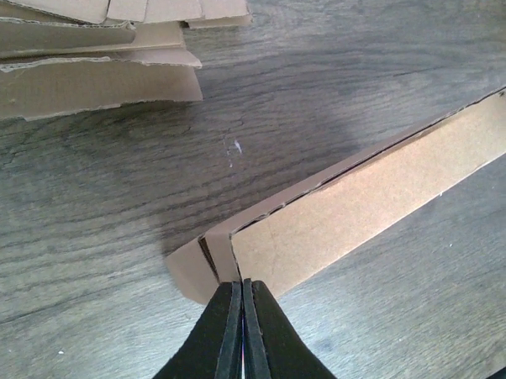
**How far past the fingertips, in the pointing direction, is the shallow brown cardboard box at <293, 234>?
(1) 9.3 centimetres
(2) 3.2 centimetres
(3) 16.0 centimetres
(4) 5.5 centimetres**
(2)

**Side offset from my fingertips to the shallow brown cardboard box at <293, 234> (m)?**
0.019 metres right

